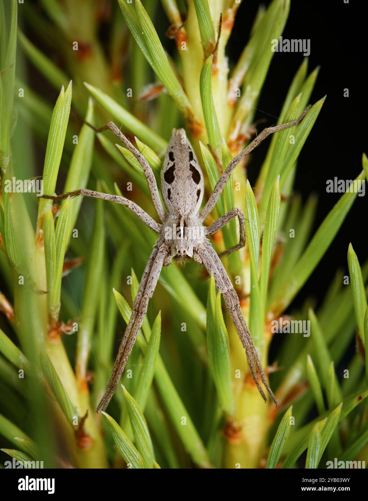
Measure the width of the spider seen at 181,236 from the image. Use mm. No need to be exact. Answer: 19
Along the viewing direction, how far away is the spider seen at 181,236? Use mm. No need to be exact. Answer: 59
